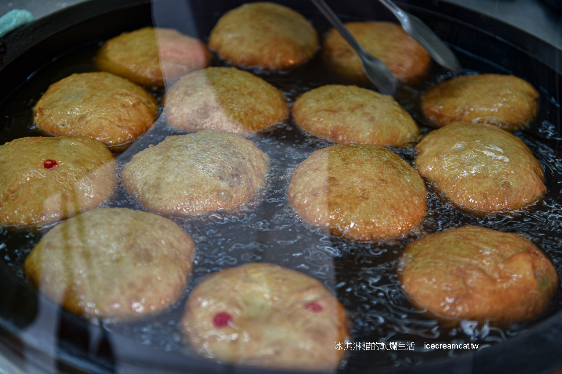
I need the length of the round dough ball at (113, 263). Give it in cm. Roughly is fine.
About 10 centimeters.
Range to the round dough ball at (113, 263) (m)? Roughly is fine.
About 0.36 meters.
